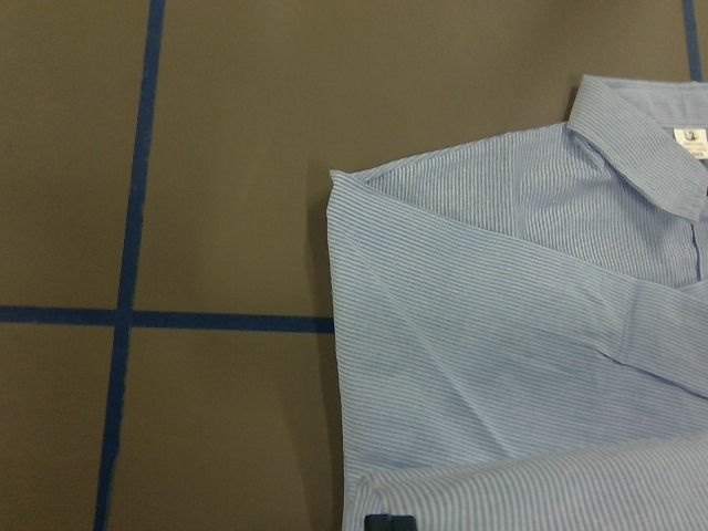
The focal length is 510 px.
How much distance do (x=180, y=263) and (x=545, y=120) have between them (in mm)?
268

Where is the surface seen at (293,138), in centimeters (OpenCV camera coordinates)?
(-4.0, -8.6, 34.1)

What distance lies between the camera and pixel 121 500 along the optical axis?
0.958 feet

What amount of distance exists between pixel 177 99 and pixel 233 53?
0.163 ft

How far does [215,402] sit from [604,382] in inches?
9.66

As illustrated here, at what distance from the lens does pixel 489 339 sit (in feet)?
1.076

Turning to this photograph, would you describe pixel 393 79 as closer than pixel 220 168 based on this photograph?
No

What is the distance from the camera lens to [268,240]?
0.327 metres

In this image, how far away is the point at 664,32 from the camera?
388 mm

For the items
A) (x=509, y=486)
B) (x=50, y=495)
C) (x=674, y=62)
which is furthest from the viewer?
(x=674, y=62)

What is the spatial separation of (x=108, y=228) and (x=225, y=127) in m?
0.097

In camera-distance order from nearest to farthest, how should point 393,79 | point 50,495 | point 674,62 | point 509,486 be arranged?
point 509,486, point 50,495, point 393,79, point 674,62

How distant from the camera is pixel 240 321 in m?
0.316

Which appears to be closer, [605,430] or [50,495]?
[50,495]

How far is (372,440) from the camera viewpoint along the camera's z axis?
1.021 feet

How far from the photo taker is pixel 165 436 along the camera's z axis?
0.301 m

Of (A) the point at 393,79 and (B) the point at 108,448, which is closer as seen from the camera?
(B) the point at 108,448

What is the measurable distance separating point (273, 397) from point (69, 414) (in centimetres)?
11.7

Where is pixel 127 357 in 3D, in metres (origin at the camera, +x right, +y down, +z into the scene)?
(-0.134, 0.053, 0.305)

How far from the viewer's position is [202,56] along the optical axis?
0.345 meters

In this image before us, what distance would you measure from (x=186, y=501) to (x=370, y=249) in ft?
0.605

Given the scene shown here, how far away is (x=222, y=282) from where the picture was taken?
0.319 metres

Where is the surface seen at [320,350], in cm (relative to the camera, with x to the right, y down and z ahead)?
(-2.1, 5.1, 31.9)
